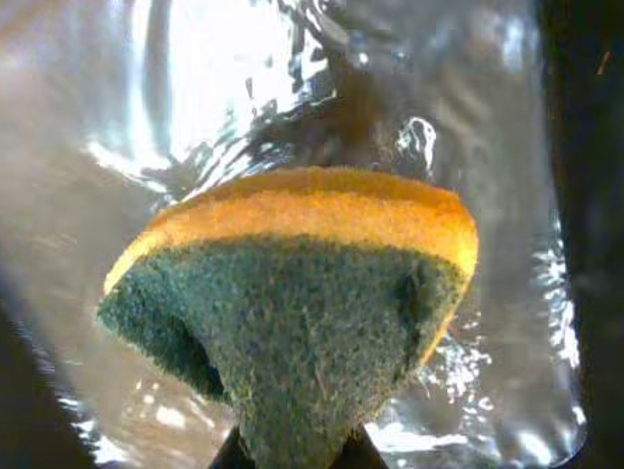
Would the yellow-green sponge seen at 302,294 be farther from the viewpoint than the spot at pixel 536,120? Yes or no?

No

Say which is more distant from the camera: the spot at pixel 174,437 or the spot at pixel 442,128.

Of the spot at pixel 174,437 and the spot at pixel 442,128, the more distant from the viewpoint is the spot at pixel 174,437.

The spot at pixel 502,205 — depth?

The camera depth at the spot at pixel 502,205 is 5.3 inches.

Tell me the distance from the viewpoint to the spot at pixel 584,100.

From the viewpoint of this photo, the spot at pixel 584,100 is 4.5 inches away.

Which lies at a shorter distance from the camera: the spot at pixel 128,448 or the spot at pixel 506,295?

Of the spot at pixel 128,448 and the spot at pixel 506,295, the one in front from the camera's view is the spot at pixel 506,295.

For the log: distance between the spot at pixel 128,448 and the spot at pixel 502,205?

Straight-line distance, the spot at pixel 128,448 to the spot at pixel 502,205: 6.2 inches.

